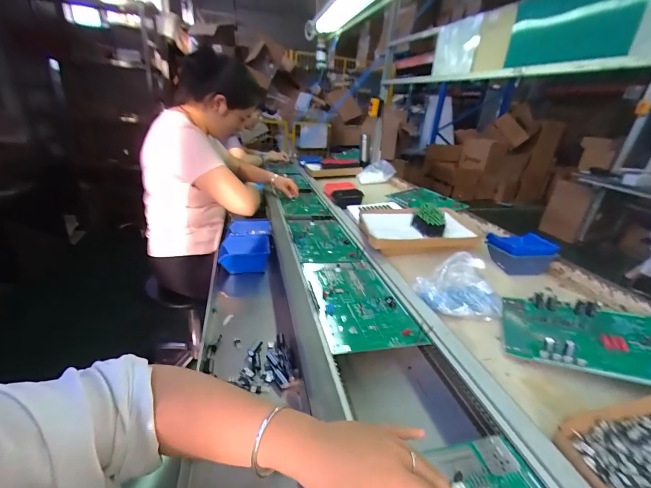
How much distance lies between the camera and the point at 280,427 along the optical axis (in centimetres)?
26.6

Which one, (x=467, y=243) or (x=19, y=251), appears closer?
(x=467, y=243)

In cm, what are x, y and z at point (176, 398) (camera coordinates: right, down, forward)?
(-14.5, 15.0, 29.0)

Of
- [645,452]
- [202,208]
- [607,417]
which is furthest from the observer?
[202,208]

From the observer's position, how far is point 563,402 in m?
0.440

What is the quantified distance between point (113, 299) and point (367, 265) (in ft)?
6.098

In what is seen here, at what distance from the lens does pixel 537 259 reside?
74.6 cm

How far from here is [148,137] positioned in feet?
3.378

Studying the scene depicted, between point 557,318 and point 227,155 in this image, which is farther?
point 227,155

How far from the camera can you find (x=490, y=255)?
82.9 cm

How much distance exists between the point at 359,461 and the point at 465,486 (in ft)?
0.592

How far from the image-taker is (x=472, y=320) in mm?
611

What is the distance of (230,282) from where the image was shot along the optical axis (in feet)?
2.674

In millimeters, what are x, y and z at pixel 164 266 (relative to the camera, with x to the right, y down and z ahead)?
(-572, 79, 1059)

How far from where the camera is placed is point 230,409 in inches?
11.07

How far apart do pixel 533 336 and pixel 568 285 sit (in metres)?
0.302

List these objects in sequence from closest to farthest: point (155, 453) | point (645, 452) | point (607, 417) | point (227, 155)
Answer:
point (155, 453)
point (645, 452)
point (607, 417)
point (227, 155)

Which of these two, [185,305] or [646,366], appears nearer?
[646,366]

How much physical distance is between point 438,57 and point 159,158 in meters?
1.568

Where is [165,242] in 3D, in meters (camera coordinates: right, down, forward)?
(-0.561, -0.007, 1.050)

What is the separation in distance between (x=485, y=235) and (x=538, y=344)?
40.9cm

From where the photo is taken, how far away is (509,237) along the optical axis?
2.932 feet

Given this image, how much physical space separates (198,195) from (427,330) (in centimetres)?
86.1
